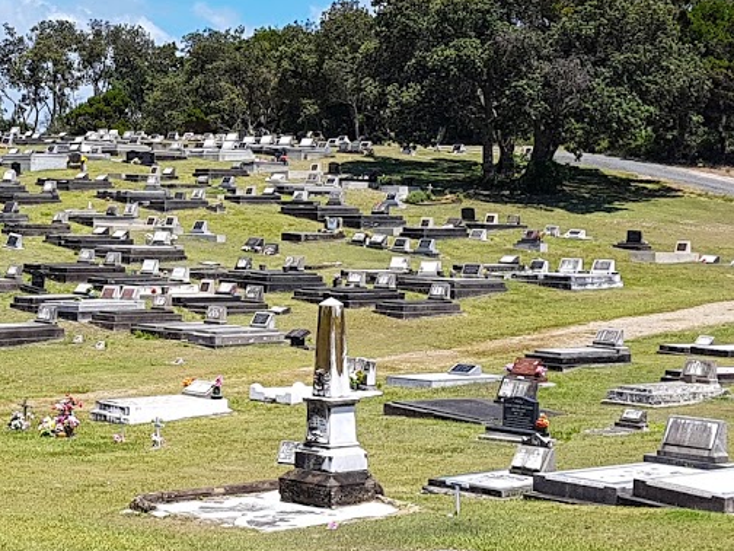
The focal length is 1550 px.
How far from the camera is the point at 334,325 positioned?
1822 cm

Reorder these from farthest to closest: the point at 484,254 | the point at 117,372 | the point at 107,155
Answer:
the point at 107,155, the point at 484,254, the point at 117,372

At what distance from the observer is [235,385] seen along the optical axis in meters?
30.1

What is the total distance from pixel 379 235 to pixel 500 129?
21311 millimetres

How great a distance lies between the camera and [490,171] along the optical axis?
74860 millimetres

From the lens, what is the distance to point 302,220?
195ft

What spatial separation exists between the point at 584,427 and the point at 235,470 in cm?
634

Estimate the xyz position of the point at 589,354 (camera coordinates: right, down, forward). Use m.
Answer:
(4.72, 1.68, 33.27)

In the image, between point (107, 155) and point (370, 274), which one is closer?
point (370, 274)

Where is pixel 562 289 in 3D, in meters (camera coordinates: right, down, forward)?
(6.00, 0.42, 47.81)

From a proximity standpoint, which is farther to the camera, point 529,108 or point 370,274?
point 529,108

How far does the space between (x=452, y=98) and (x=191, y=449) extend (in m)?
49.7

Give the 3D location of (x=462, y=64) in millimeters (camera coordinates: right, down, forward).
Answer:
(4217, -9314, 68436)

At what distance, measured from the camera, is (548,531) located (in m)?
15.1

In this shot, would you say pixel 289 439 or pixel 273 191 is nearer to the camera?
pixel 289 439

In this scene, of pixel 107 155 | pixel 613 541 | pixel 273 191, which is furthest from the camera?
pixel 107 155

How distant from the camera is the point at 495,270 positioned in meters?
49.6

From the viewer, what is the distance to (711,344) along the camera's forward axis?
35162 mm

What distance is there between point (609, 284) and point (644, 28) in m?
26.0

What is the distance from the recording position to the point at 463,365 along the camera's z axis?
3138 cm

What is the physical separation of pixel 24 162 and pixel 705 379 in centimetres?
4714

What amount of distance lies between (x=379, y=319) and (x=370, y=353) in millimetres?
4827

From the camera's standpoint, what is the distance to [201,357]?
111 feet
